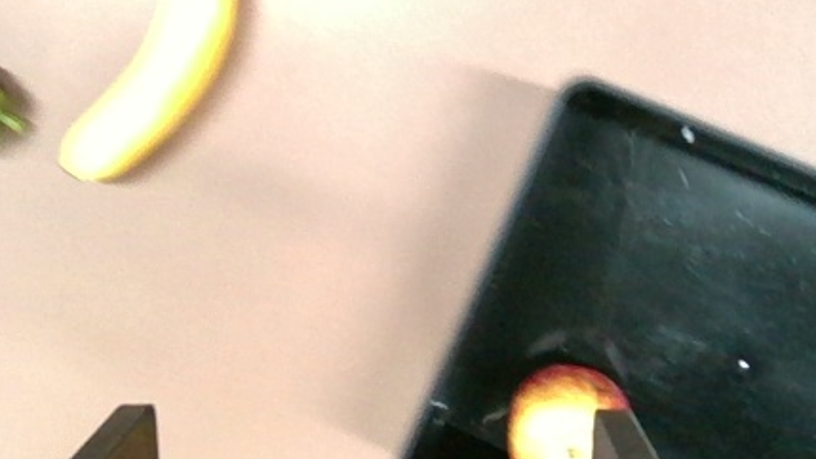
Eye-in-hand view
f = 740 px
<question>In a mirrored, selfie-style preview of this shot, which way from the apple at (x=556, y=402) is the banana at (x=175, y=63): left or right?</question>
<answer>Right.</answer>
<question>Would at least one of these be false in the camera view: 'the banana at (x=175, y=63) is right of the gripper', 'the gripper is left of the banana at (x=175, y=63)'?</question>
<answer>Yes.</answer>
